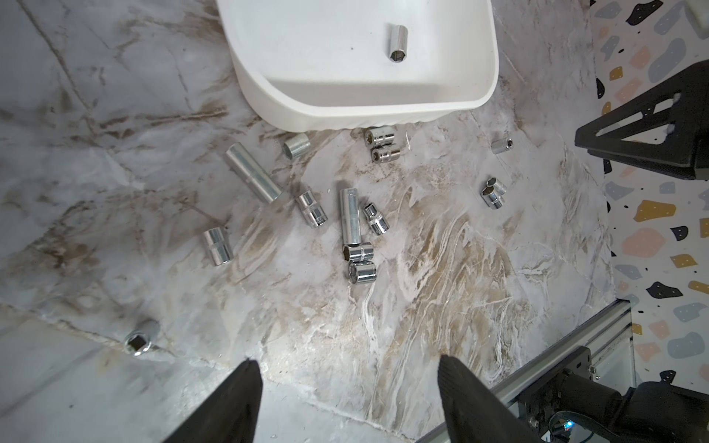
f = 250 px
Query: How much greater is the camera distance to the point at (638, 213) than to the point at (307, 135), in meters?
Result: Relative to the point at (307, 135), the point at (638, 213) is further back by 0.268 meters.
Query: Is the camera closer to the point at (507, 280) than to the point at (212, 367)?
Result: no
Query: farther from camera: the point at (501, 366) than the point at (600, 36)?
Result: no
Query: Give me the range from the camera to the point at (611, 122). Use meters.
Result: Along the camera's viewing axis, the point at (611, 122) is 0.216 meters out.
